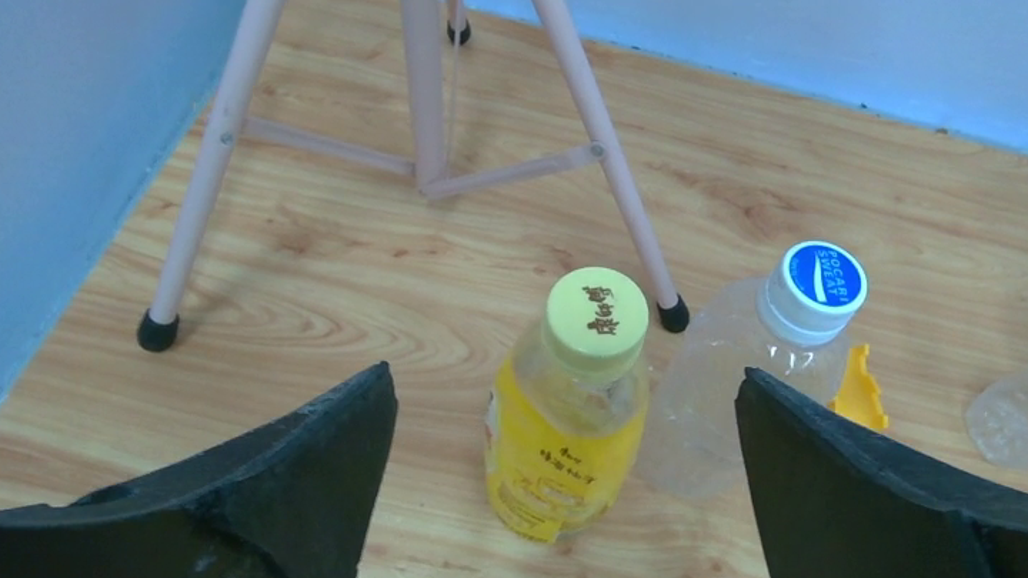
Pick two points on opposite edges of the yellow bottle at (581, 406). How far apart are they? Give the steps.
Physical size ≈ 5.5 cm
Endpoints: (494, 385), (644, 422)
Apparent size = √((644 - 494)² + (422 - 385)²) = 154 px
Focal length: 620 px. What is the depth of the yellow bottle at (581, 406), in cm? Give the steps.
Distance from the camera = focal length × physical size / apparent size = 620 × 5.5 / 154 = 22.1 cm
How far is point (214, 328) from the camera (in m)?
0.378
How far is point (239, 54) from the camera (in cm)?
26.0
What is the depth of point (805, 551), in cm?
10.8
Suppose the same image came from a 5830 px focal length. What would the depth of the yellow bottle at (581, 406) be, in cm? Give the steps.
Distance from the camera = focal length × physical size / apparent size = 5830 × 5.5 / 154 = 208.2 cm
